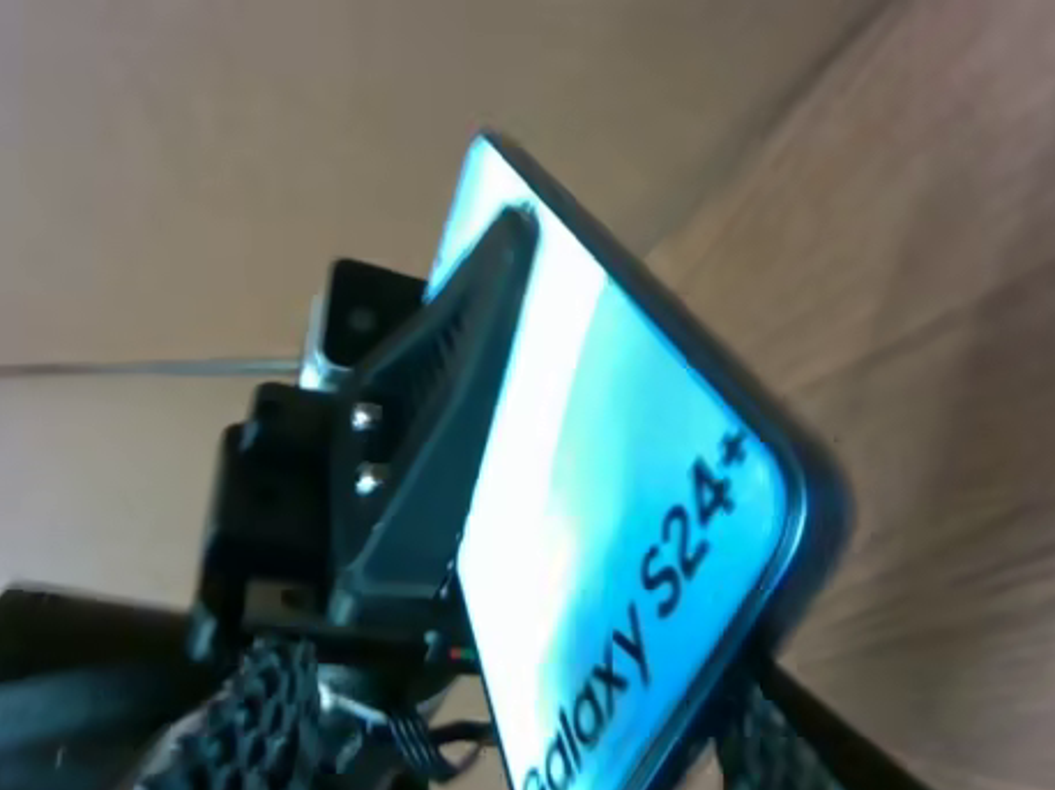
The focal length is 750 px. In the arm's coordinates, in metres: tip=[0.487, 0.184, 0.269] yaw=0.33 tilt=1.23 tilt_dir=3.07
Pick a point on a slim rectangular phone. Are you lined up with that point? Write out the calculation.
Slim rectangular phone: at (606, 482)
Spot straight below the gripper: (606, 673)
Offset right in the picture ≈ -0.009 m
Offset up in the picture ≈ 0.024 m
Picture right, in the arm's axes = (cos(yaw), sin(yaw)) = (cos(0.33), sin(0.33)) = (0.946, 0.324)
Picture up, in the arm's axes = (-sin(yaw), cos(yaw)) = (-0.324, 0.946)
Move = offset right * picture right + offset up * picture up = -0.009 * (0.946, 0.324) + 0.024 * (-0.324, 0.946) = (-0.016, 0.020) m
New position = tip + move = (0.487, 0.184) + (-0.016, 0.020) = (0.471, 0.204) m
Distance to move = sqrt((-0.016)^2 + 0.020^2) = 0.026 m
Lined up (within 0.02 m)? 0.026 >= 0.02, so no
